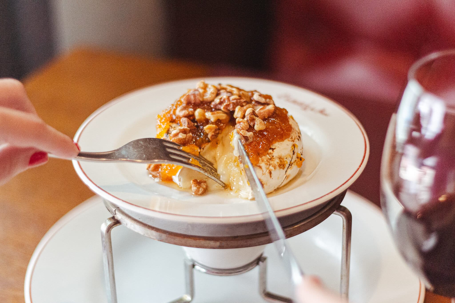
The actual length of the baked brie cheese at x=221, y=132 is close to eleven centimetres.
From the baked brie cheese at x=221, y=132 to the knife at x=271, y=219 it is ten centimetres.
